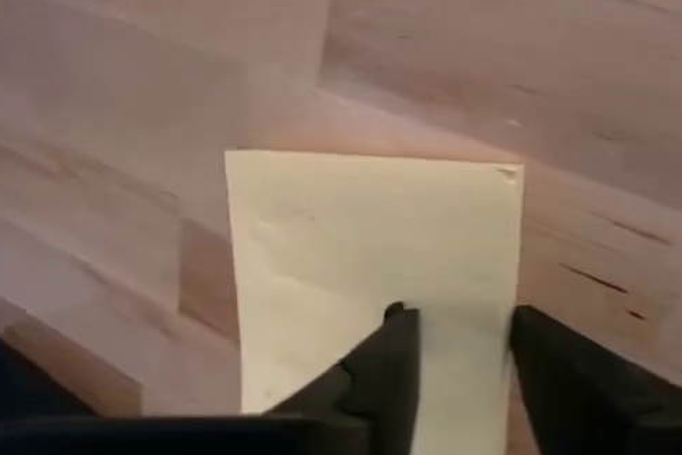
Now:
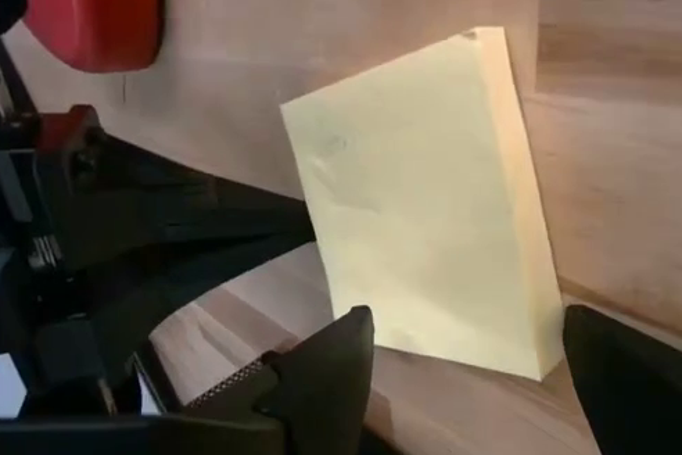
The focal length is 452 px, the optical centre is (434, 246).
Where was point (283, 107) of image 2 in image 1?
moved
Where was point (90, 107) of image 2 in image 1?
out of view
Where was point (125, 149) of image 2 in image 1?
moved
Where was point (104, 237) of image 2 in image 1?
out of view
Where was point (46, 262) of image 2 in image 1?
out of view
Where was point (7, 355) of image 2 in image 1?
out of view
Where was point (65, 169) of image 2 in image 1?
moved
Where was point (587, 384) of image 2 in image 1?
on the gripper
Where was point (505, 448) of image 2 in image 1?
hidden
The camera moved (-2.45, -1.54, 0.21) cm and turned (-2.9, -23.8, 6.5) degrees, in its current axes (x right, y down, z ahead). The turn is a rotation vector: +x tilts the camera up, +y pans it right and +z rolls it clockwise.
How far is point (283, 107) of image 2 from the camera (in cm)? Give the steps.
Match in image 1: it moved, so can't triangulate
Depth ≈ 14.1 cm
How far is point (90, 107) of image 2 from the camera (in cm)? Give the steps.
Match in image 1: out of view, so can't triangulate
Depth ≈ 13.6 cm
